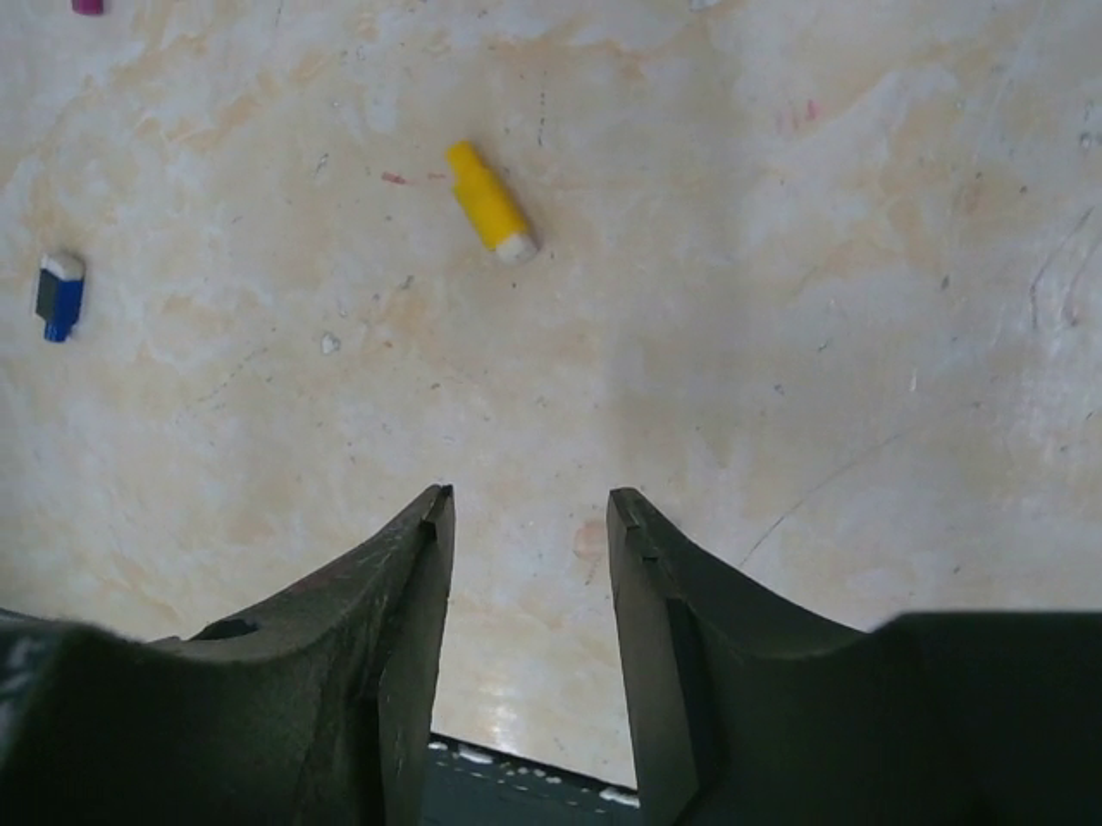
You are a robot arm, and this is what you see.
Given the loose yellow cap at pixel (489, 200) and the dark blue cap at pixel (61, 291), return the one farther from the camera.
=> Farther: the dark blue cap
